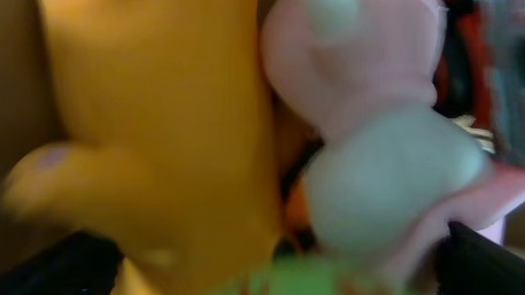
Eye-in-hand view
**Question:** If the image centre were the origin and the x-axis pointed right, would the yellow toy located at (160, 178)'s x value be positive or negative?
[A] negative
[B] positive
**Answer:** [A]

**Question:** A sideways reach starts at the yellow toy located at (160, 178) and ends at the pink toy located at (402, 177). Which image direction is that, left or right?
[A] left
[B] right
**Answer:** [B]

